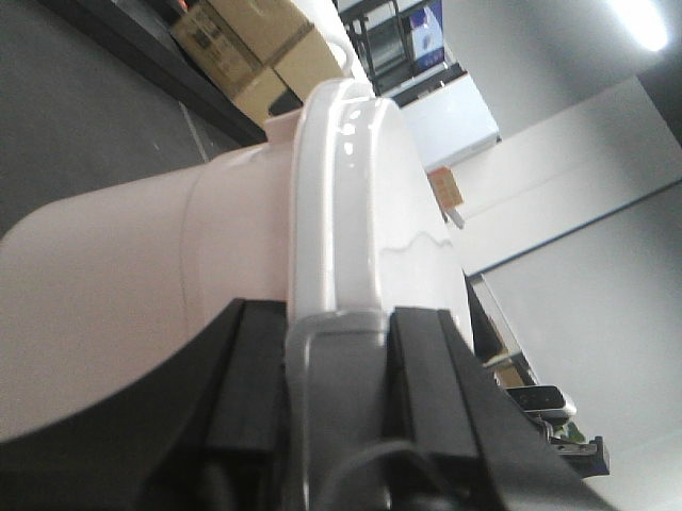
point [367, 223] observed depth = 11.3 centimetres
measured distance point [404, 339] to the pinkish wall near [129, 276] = 10.1 centimetres
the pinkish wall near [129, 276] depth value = 16.3 centimetres
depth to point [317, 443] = 9.5 centimetres
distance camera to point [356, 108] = 14.6 centimetres
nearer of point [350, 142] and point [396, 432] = point [396, 432]
